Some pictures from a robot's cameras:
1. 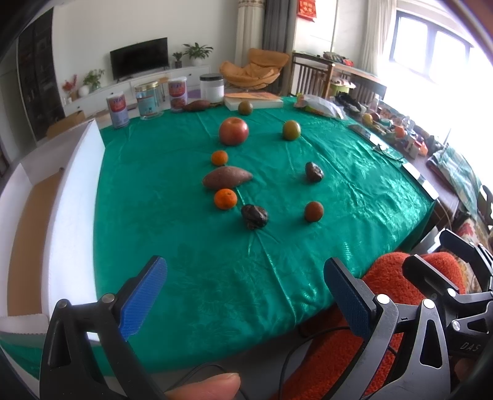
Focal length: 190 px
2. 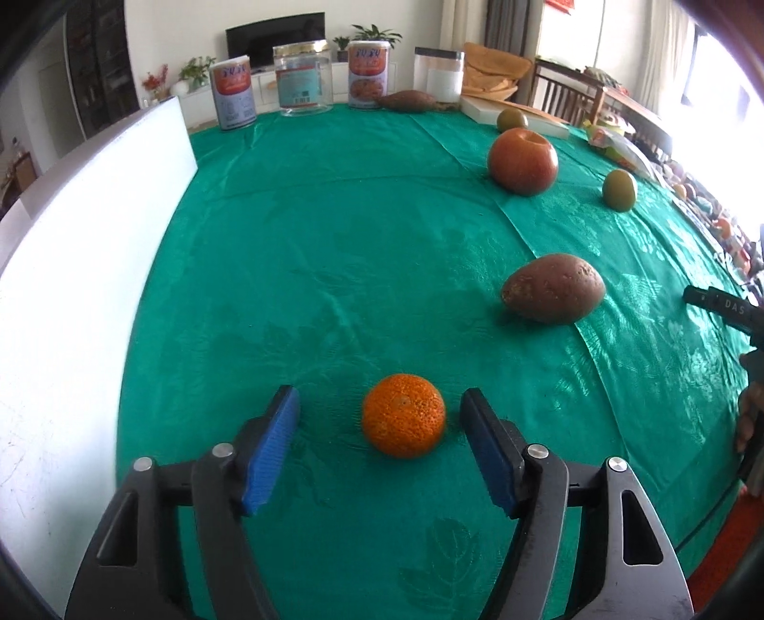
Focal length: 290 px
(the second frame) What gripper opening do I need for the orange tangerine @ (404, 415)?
1.2 inches.

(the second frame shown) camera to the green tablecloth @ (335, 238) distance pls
7.3 inches.

